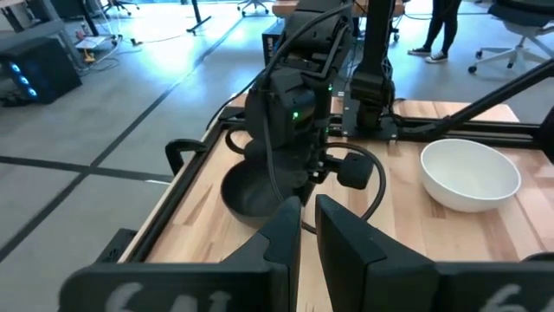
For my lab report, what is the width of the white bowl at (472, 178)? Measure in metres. 0.15 metres.
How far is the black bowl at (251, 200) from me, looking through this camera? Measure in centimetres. 50 centimetres.
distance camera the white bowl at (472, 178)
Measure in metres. 0.52 metres.
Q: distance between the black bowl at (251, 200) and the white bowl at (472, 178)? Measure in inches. 16 inches.
